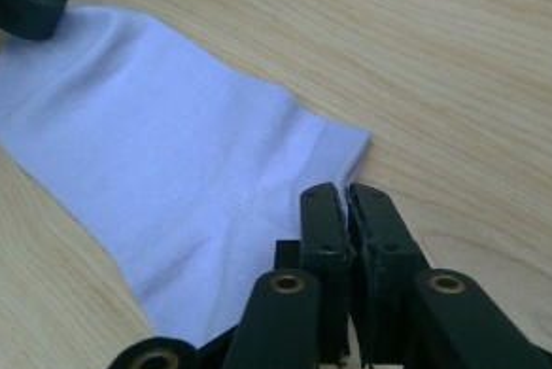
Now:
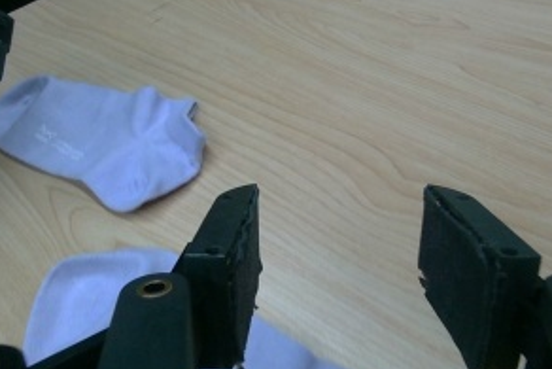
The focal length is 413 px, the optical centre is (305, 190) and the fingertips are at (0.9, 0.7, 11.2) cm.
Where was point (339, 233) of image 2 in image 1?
[334, 0]
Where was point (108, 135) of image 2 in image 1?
out of view
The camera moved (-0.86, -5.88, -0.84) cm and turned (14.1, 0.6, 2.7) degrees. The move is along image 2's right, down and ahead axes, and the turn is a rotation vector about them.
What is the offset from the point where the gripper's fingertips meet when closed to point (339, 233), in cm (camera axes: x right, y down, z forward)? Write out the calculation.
Same point in image 1: (334, 0)
Lens distortion: small
Corrected for the turn = (334, 0) rotated by (-14.1, -0.6, -2.7) degrees = (322, 112)
Disparity in y = 112 - 233 = -121 px
Pixels from centre = 112 - 190 = -78 px
Depth = (focal length * move down - pixels from centre * move ahead) / disparity = (413 * (-5.88) - (-78) * (-0.84)) / (-121) = (-2428.44 - 65.52) / (-121) = -2493.96 / (-121) = 20.6 cm
Right of the camera = (x - centre x) * depth / focal length = (339 - 305) * 20.6 / 413 = 1.7 cm
Down from the camera = (y - centre y) * depth / focal length = (233 - 190) * 20.6 / 413 = 2.1 cm
From the fingertips = (right, down, depth) - fingertips = (1.7, 2.1, 20.6) - (0.9, 0.7, 11.2) = (0.8, 1.4, 9.4) cm
If I closed now, would that point be between the fingertips? no
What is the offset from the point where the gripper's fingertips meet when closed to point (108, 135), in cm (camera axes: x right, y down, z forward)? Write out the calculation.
Same point in image 1: out of view, so can't triangulate
Depth by eye ~ 26.5 cm
Right of the camera = (x - centre x) * depth / focal length = (108 - 305) * 26.5 / 413 = -12.6 cm
Down from the camera = (y - centre y) * depth / focal length = (135 - 190) * 26.5 / 413 = -3.5 cm
From the fingertips = (right, down, depth) - fingertips = (-12.6, -3.5, 26.5) - (0.9, 0.7, 11.2) = (-13.5, -4.2, 15.3) cm
If I closed now, would that point be between the fingertips? no
